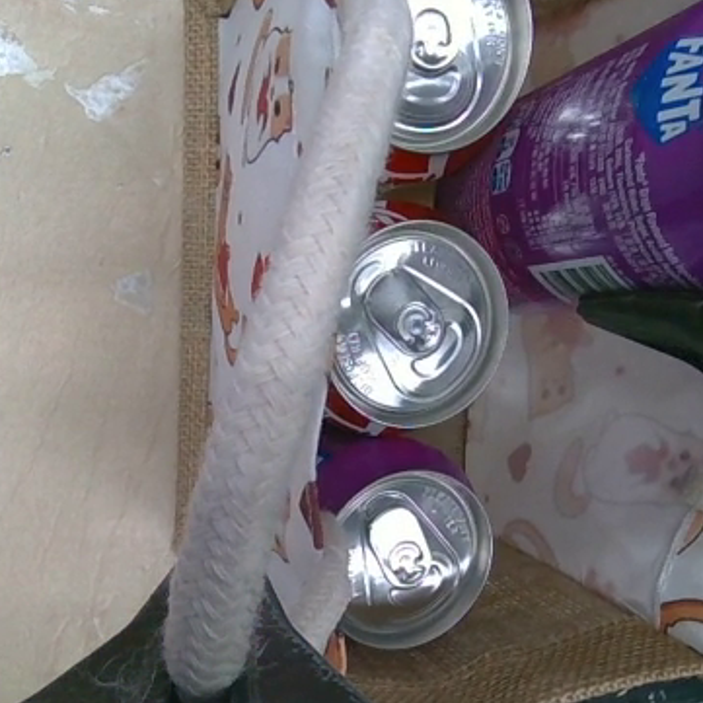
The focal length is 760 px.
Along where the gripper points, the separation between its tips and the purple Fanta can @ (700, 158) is six centimetres.
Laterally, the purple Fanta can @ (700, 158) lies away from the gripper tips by nine centimetres to the right.
